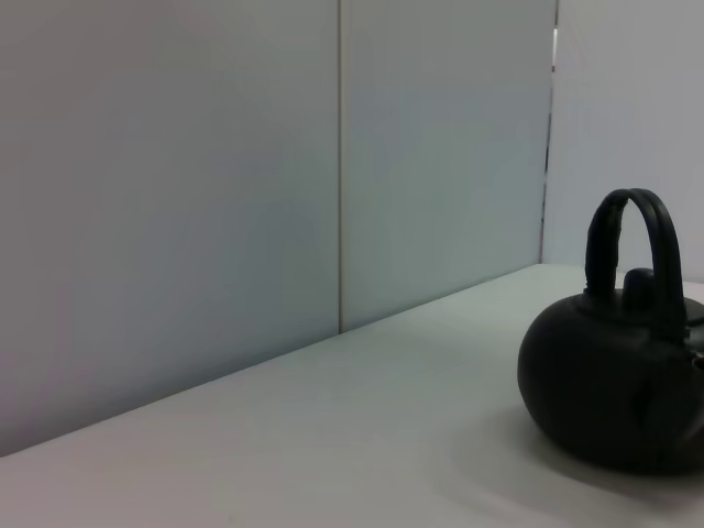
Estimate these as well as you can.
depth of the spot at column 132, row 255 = 46 cm
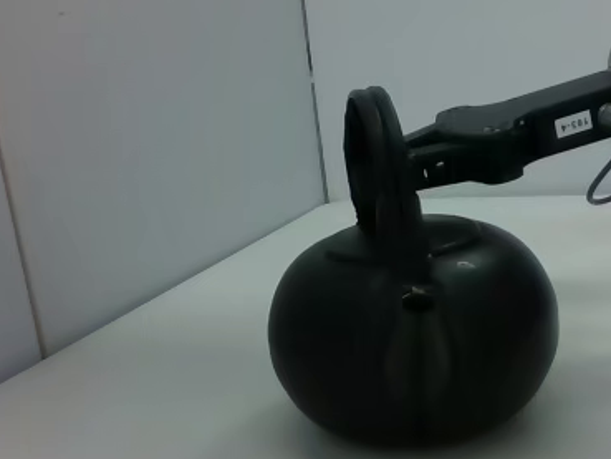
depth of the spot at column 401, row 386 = 40 cm
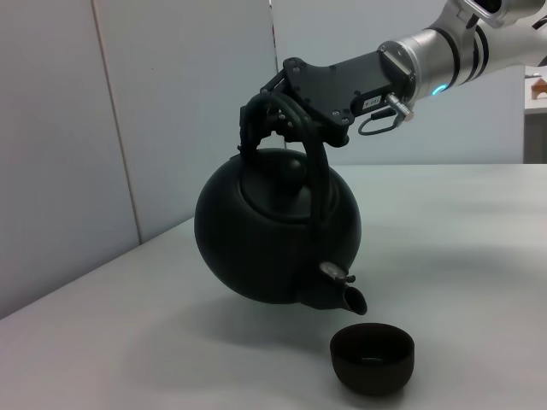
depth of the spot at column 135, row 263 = 59 cm
